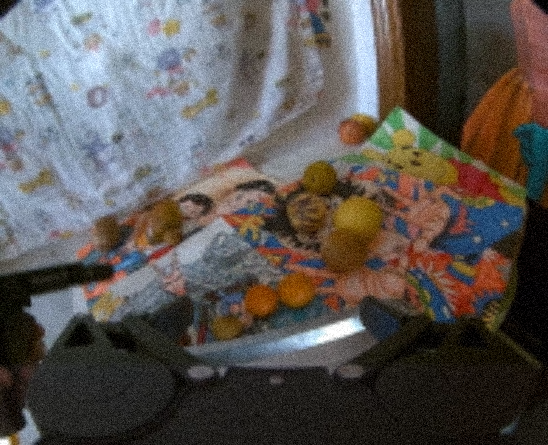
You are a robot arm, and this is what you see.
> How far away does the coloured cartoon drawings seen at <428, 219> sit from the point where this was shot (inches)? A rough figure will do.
12 in
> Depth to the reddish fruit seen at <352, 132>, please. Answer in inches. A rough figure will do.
21 in
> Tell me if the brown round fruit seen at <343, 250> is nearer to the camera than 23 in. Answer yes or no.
Yes
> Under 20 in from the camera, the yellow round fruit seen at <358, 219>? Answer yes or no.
Yes
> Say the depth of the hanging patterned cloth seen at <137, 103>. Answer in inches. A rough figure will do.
12 in
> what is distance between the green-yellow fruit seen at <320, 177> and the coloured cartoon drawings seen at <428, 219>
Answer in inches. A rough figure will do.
7 in
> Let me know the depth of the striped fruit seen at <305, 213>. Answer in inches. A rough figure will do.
12 in
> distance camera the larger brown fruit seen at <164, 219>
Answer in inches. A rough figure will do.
14 in
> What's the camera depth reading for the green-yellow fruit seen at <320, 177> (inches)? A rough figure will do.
15 in
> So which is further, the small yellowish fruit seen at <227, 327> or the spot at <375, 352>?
The small yellowish fruit seen at <227, 327>
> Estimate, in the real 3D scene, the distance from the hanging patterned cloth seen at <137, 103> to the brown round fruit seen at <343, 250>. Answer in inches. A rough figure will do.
14 in
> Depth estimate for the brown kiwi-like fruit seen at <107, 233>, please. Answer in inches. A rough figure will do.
14 in
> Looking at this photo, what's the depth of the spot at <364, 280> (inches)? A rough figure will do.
11 in
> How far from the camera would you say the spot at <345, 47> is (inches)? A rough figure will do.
19 in
